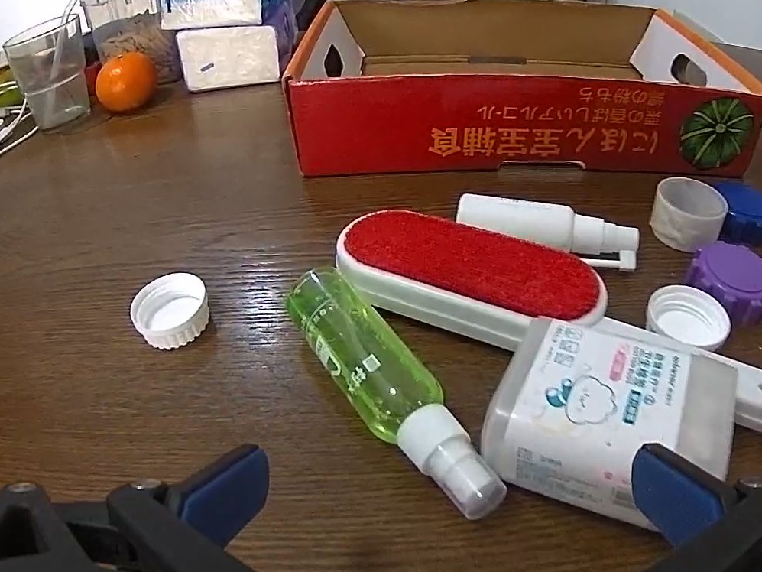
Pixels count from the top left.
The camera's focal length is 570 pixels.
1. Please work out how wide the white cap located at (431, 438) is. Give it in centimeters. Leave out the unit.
1.7
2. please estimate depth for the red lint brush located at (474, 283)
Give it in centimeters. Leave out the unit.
24.8
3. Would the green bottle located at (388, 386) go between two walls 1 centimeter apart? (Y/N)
N
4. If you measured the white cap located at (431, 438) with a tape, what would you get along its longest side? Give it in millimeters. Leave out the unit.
44
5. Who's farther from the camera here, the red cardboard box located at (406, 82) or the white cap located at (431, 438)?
red cardboard box
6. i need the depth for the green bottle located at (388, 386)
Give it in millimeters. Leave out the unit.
207
